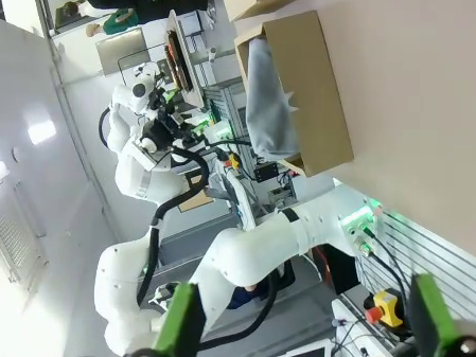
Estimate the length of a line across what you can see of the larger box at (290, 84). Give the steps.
True size ≈ 23.4 cm
Edge pixels: (273, 21), (314, 173)
Size in the image = √((314 − 273)² + (173 − 21)²) = 157 px
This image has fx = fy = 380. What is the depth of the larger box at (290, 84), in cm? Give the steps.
Depth = focal length × true size ÷ size in the image = 380 × 23.4 ÷ 157 = 56.6 cm
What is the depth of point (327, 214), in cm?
88.4
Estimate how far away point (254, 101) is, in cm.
61.1
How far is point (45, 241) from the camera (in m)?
3.032
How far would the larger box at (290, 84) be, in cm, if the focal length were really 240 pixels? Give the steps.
Depth = focal length × true size ÷ size in the image = 240 × 23.4 ÷ 157 = 35.8 cm
